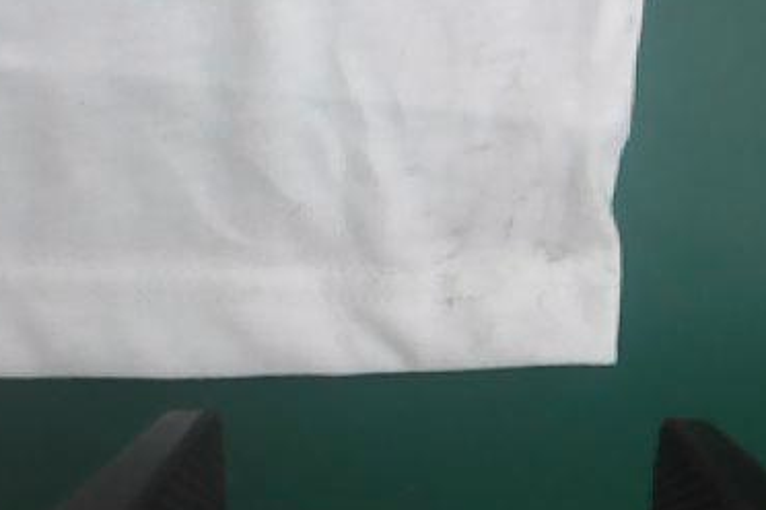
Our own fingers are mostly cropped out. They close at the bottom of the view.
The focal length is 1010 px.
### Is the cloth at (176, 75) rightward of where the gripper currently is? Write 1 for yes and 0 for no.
0

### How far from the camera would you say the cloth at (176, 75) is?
18.4 cm

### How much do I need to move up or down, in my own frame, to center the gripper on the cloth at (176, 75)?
up 3.3 cm

